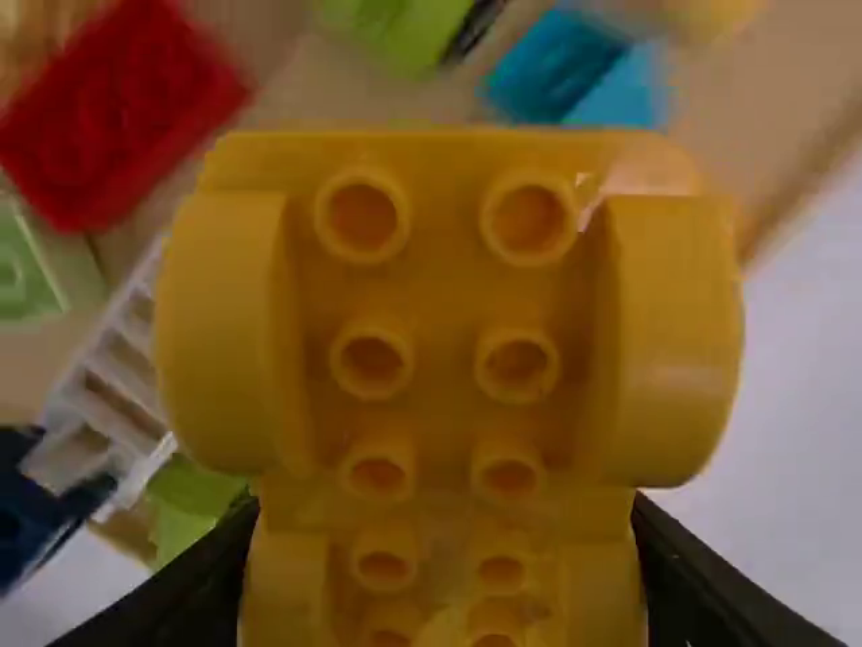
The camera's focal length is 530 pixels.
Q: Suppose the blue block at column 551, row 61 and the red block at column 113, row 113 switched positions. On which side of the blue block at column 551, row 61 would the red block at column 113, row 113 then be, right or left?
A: Right.
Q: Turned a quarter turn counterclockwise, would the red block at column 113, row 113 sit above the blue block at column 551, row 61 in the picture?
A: No.
